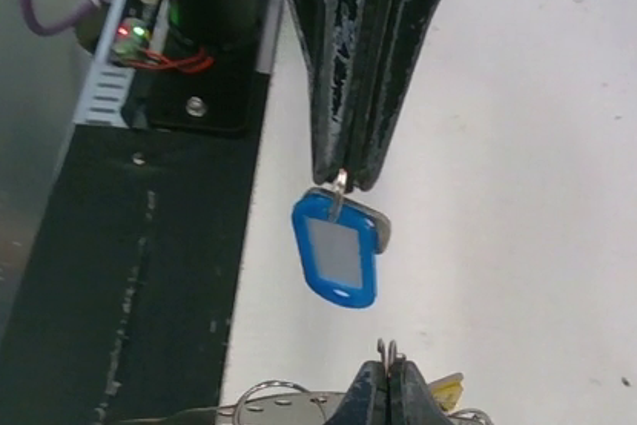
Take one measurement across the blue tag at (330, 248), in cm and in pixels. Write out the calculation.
Actual span ~ 2.1 cm
Edges: (298, 248), (378, 248)
Span in pixels = 378 - 298 = 80 px
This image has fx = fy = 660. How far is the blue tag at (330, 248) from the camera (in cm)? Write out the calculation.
Distance = focal length * actual span / span in pixels = 660 * 2.1 / 80 = 17.3 cm
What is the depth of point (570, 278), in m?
0.448
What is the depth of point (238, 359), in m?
0.392
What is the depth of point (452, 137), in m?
0.488
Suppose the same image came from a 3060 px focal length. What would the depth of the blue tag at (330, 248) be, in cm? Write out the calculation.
Distance = focal length * actual span / span in pixels = 3060 * 2.1 / 80 = 80.3 cm
